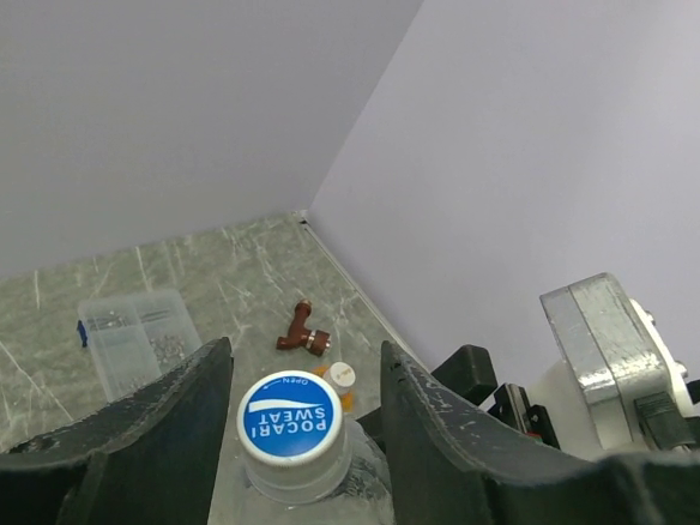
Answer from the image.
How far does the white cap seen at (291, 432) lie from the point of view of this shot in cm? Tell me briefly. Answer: Close to 13.7 cm.
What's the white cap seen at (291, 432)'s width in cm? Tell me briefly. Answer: Maybe 2.6 cm.
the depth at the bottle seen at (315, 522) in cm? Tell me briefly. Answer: The depth is 16.2 cm.
